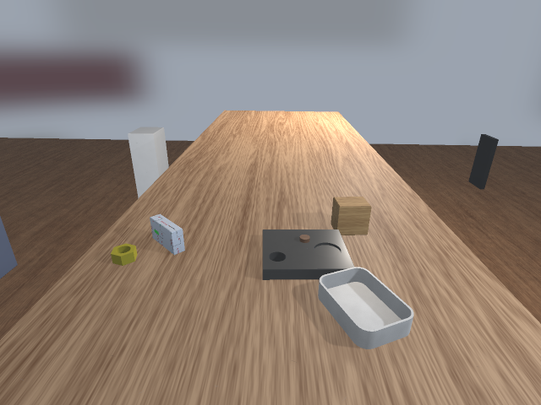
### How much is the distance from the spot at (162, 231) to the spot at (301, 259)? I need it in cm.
~22.3 cm

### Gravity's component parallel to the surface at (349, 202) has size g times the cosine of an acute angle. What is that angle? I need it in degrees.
~89 degrees

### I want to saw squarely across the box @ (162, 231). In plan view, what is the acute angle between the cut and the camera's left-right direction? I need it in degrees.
~44 degrees

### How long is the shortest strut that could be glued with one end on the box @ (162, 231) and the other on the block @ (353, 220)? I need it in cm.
~25.7 cm

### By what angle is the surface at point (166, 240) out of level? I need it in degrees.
~90 degrees

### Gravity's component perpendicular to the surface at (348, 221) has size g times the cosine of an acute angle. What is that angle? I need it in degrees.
~90 degrees

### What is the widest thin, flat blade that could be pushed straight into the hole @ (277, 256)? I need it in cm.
~2.6 cm

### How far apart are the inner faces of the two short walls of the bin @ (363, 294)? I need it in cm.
~10.0 cm

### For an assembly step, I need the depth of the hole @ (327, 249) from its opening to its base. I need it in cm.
~0.4 cm

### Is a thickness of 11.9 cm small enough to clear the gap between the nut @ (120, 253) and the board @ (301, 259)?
yes

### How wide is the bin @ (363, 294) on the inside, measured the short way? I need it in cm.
~6.9 cm

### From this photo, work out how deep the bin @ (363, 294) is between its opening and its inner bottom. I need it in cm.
~2.3 cm

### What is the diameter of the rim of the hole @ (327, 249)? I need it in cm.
~4.1 cm

